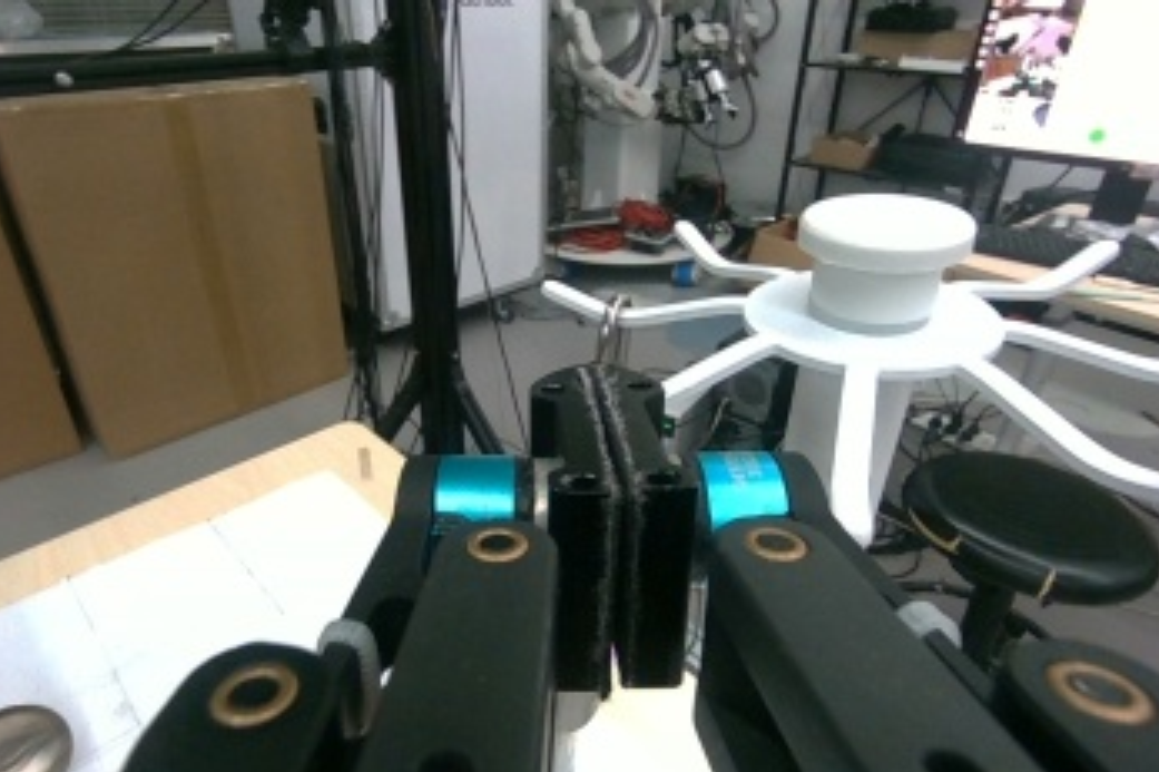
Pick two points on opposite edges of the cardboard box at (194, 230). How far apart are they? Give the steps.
Real size ≈ 76.0 cm
Opposite edges: (42, 284), (323, 186)
Size in the image = √((323 − 42)² + (284 − 186)²) = 298 px
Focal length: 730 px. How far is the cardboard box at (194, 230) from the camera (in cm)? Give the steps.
Distance = focal length × real size ÷ size in the image = 730 × 76.0 ÷ 298 = 186.2 cm
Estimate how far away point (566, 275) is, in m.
3.140
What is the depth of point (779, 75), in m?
3.177
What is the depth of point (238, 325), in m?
2.083
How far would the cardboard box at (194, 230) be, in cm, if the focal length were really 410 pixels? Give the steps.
Distance = focal length × real size ÷ size in the image = 410 × 76.0 ÷ 298 = 104.6 cm
